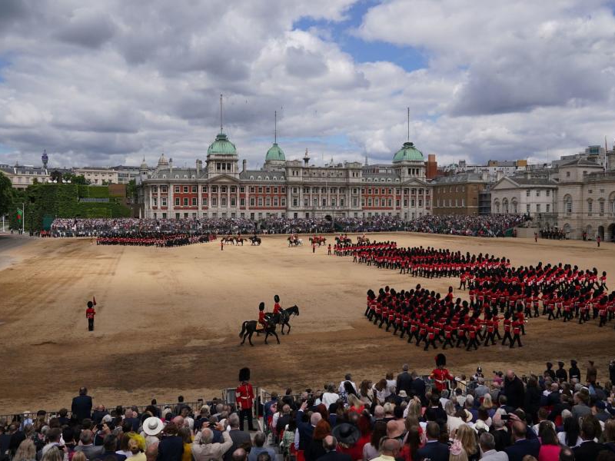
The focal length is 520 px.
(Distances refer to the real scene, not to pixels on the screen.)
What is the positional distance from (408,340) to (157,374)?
8.53 m

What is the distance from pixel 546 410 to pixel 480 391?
71.6 inches

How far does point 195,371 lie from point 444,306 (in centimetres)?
874

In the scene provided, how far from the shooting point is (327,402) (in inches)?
372

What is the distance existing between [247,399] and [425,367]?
6634 millimetres

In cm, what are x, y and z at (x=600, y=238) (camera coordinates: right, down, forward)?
(3593, 100, 6180)

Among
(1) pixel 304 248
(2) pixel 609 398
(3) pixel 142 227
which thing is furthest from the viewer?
(3) pixel 142 227

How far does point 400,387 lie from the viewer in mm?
10380

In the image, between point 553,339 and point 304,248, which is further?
point 304,248

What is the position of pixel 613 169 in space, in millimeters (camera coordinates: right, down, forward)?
(42461, -8461, 69652)

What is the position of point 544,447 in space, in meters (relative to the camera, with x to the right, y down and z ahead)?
(2.98, 2.73, 6.36)

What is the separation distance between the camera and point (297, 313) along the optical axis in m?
20.4

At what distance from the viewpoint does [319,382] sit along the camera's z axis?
14131 mm

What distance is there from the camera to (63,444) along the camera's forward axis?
7.75 metres

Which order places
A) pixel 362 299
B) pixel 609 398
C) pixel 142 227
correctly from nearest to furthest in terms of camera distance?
pixel 609 398
pixel 362 299
pixel 142 227

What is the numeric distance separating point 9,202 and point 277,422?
66.6 m

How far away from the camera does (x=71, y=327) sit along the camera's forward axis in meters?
20.7

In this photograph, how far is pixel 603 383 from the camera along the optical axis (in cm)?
1357

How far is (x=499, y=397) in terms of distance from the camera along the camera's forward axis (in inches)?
369

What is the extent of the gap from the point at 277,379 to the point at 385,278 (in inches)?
769

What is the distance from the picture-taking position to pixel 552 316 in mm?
21763

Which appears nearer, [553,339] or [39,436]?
[39,436]

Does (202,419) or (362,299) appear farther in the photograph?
(362,299)
